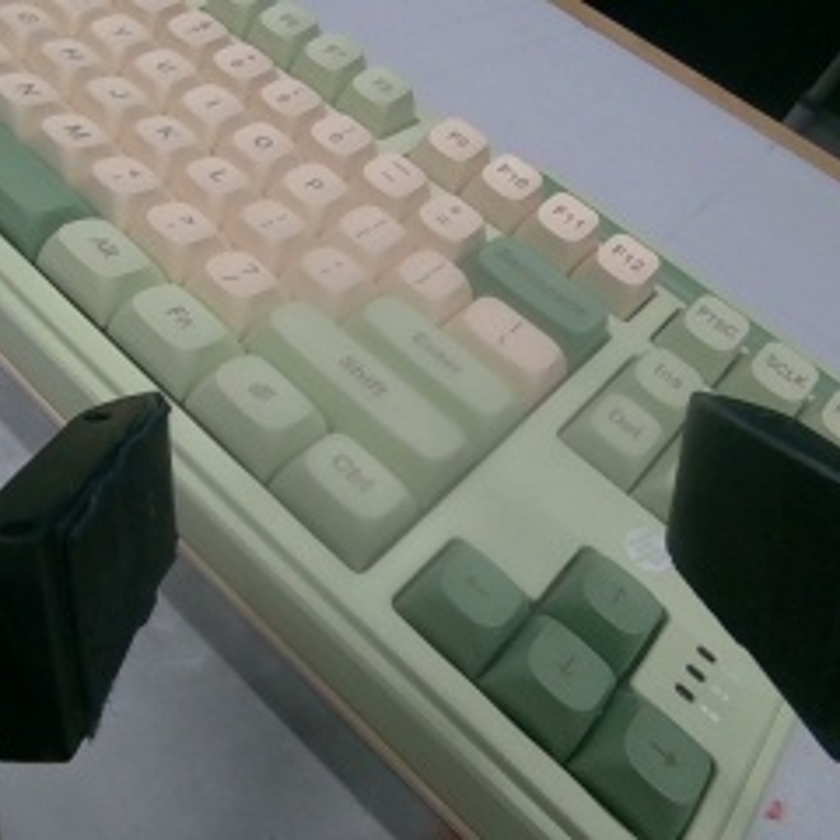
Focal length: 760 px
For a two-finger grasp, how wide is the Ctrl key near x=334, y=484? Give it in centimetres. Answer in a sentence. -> The real width of the Ctrl key near x=334, y=484 is roughly 2.2 cm.
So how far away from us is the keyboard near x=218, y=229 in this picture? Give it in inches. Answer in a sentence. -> The distance from the camera to the keyboard near x=218, y=229 is 6.9 in.
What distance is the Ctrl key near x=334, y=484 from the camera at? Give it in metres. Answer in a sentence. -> Measured from the camera, the Ctrl key near x=334, y=484 is 0.135 m away.
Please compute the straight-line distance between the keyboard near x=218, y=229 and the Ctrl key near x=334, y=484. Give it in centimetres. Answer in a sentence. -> As the crow flies, the keyboard near x=218, y=229 to the Ctrl key near x=334, y=484 is 7.4 cm.
